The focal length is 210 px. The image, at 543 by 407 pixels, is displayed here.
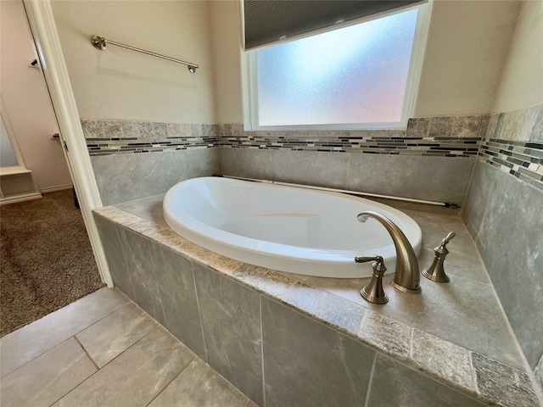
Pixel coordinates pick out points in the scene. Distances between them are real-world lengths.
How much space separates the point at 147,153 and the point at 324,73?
138cm

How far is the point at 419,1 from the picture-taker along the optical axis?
106 centimetres

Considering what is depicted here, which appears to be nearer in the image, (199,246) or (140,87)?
(199,246)

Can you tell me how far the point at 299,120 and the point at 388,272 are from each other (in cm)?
131

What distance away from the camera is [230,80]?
180 centimetres

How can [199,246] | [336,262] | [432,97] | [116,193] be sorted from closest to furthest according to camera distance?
[336,262], [199,246], [432,97], [116,193]

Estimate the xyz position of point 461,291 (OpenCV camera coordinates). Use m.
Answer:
(0.58, 0.27, 0.65)

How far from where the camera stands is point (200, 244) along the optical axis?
2.83 feet

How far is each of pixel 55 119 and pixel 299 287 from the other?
1.51 meters

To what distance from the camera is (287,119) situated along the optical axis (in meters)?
1.73

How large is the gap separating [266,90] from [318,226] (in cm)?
119

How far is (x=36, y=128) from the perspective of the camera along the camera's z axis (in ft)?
10.2

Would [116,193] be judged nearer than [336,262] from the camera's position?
No

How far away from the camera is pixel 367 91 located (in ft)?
4.49

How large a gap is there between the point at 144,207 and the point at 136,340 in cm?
74

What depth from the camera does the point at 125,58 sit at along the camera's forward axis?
1.34 m

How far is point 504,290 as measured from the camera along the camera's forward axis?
60 cm

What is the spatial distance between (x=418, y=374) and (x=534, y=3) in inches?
51.6

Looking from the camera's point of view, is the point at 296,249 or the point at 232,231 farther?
the point at 232,231

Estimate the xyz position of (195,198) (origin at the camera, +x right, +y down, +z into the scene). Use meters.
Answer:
(-0.57, -0.03, 1.59)

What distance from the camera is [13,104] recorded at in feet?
9.46

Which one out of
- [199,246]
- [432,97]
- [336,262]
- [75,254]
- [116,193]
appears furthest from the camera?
[75,254]

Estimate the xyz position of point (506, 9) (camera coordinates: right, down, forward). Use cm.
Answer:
(100, -82, 91)
